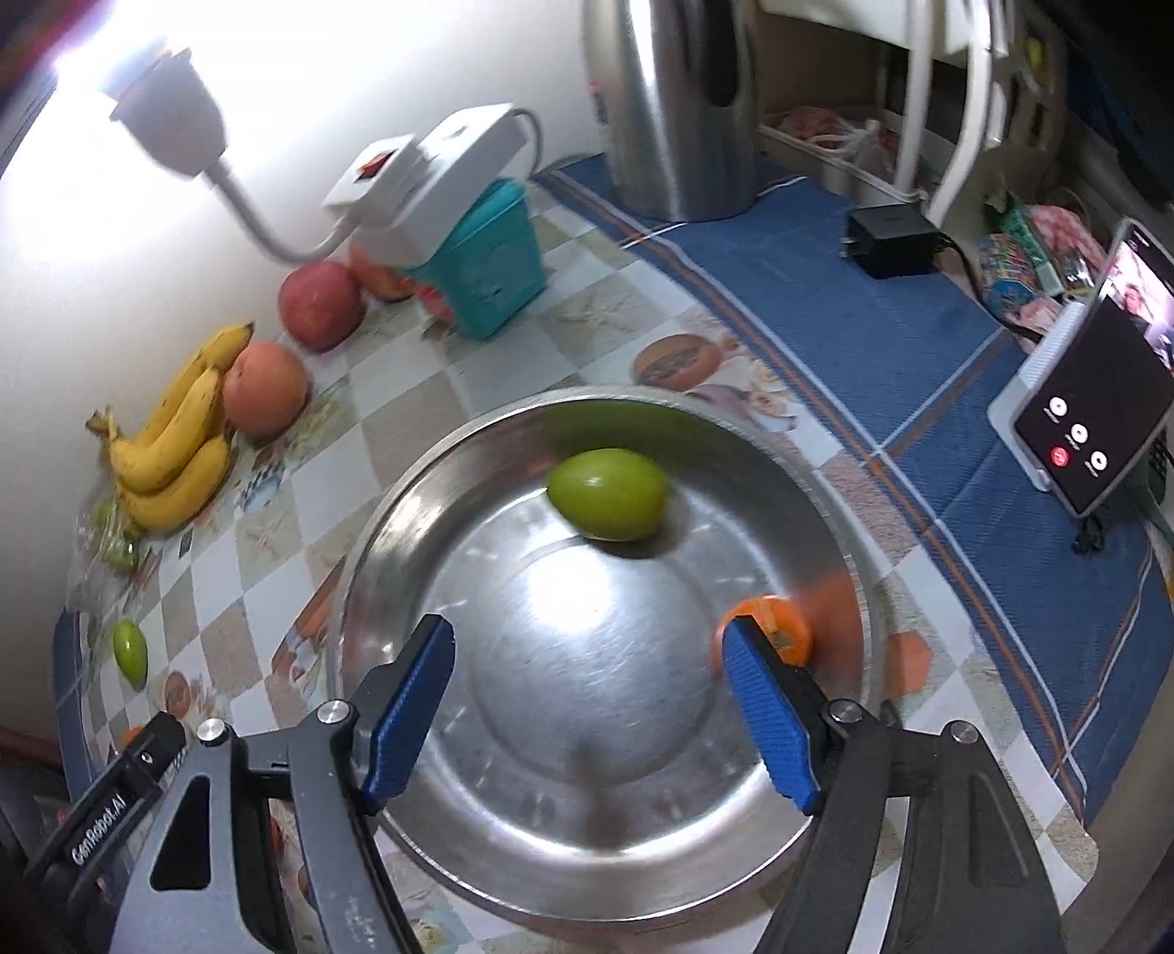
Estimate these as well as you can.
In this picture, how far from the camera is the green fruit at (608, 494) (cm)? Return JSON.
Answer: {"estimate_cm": 18.4}
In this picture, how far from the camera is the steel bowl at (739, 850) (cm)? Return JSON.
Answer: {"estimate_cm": 12.8}
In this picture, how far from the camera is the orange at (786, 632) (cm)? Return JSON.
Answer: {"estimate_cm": 14.8}
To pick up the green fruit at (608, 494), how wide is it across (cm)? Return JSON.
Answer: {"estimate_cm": 5.4}
